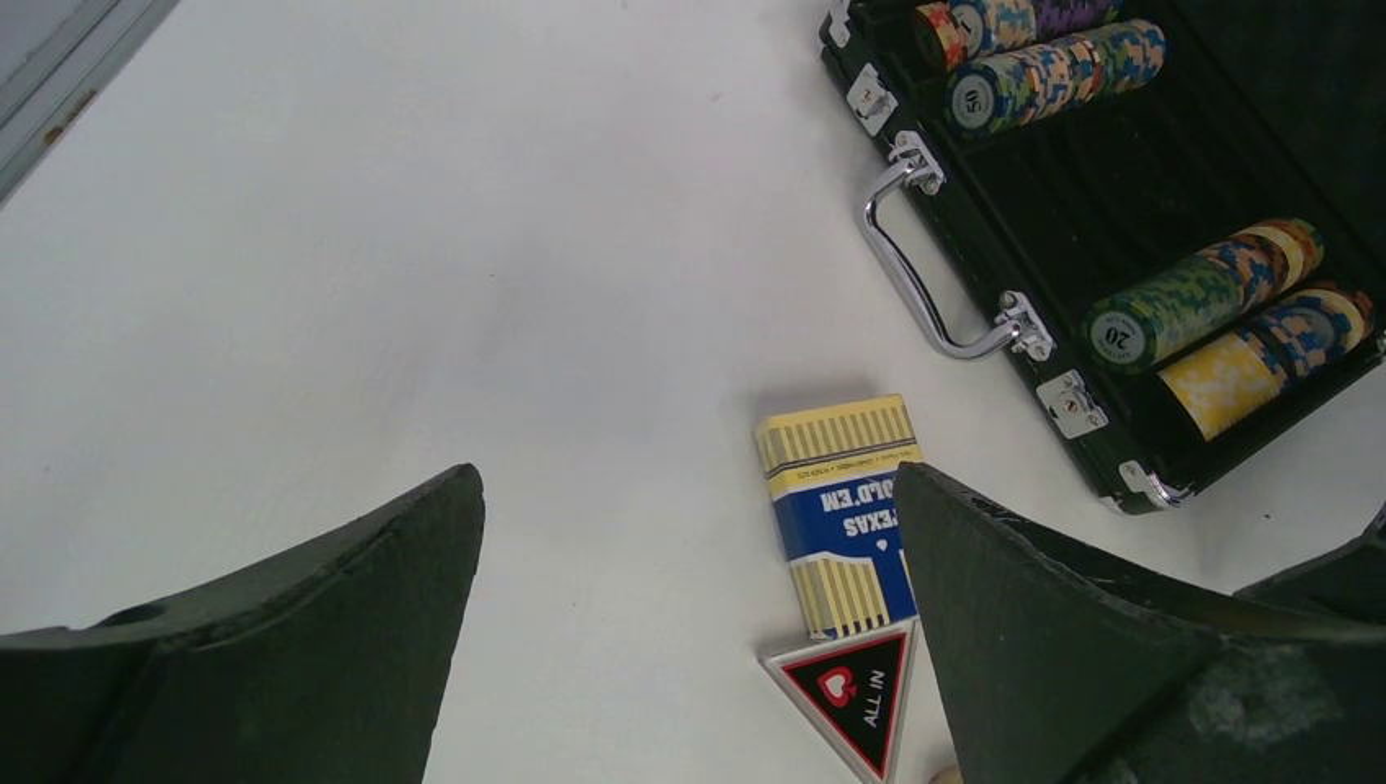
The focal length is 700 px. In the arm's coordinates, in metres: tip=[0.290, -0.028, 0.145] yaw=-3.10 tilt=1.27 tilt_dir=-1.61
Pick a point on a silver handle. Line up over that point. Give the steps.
Silver handle: at (1017, 330)
Going straight down, the gripper lands at: (604, 568)
Gap right in the picture: about 0.189 m
Gap up in the picture: about 0.112 m
Picture right, in the arm's axes = (cos(yaw), sin(yaw)) = (cos(-3.10), sin(-3.10)) = (-0.999, -0.042)
Picture up, in the arm's axes = (-sin(yaw), cos(yaw)) = (0.042, -0.999)
Move = gap right * picture right + gap up * picture up = 0.189 * (-0.999, -0.042) + 0.112 * (0.042, -0.999) = (-0.184, -0.120) m
Target = tip + move = (0.290, -0.028) + (-0.184, -0.120) = (0.106, -0.148) m
Length of the move = sqrt((-0.184)^2 + (-0.120)^2) = 0.220 m
Already lined up (within 0.02 m)? 0.220 >= 0.02, so no
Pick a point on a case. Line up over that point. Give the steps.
Case: at (1066, 204)
Going straight down, the gripper lands at: (604, 568)
Gap right in the picture: about 0.251 m
Gap up in the picture: about 0.206 m
Picture right, in the arm's axes = (cos(yaw), sin(yaw)) = (cos(-3.10), sin(-3.10)) = (-0.999, -0.042)
Picture up, in the arm's axes = (-sin(yaw), cos(yaw)) = (0.042, -0.999)
Move = gap right * picture right + gap up * picture up = 0.251 * (-0.999, -0.042) + 0.206 * (0.042, -0.999) = (-0.242, -0.216) m
Target = tip + move = (0.290, -0.028) + (-0.242, -0.216) = (0.048, -0.244) m
Length of the move = sqrt((-0.242)^2 + (-0.216)^2) = 0.324 m
Already lined up (within 0.02 m)? 0.324 >= 0.02, so no
